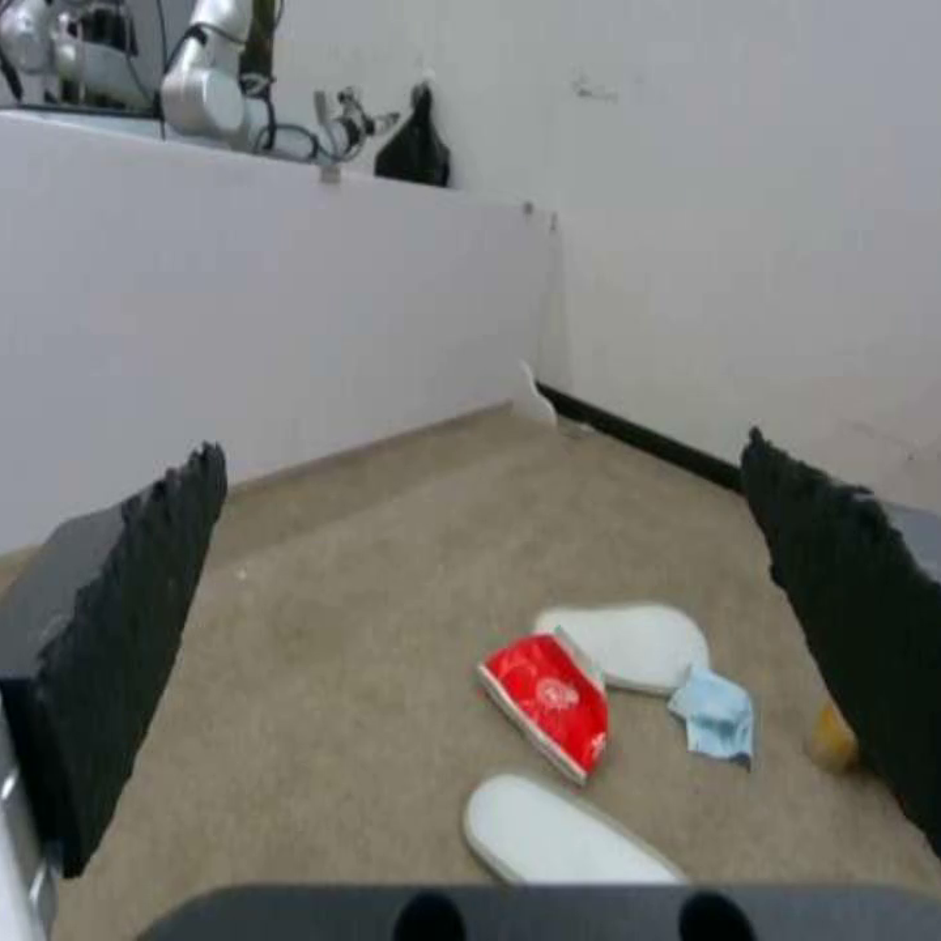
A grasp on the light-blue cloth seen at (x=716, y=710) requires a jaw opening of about 9.7cm.
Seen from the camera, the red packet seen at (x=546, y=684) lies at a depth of 75.6cm.
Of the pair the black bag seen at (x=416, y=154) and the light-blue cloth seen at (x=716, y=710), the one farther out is the black bag.
